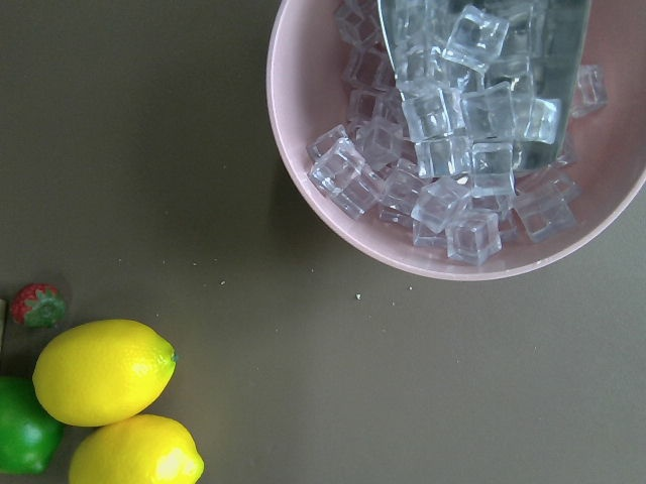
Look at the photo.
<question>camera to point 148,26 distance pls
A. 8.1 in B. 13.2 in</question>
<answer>B. 13.2 in</answer>
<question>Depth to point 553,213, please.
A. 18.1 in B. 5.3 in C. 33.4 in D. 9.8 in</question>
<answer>D. 9.8 in</answer>
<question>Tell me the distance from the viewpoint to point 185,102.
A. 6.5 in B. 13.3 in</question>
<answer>B. 13.3 in</answer>
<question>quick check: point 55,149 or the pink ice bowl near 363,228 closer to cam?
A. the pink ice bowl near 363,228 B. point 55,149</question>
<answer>A. the pink ice bowl near 363,228</answer>
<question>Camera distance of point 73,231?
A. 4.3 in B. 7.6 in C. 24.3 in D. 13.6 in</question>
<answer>D. 13.6 in</answer>
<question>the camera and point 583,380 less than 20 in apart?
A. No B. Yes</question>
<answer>B. Yes</answer>
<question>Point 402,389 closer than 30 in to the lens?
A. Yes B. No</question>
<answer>A. Yes</answer>
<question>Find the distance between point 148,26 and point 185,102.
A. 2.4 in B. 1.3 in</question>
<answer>A. 2.4 in</answer>
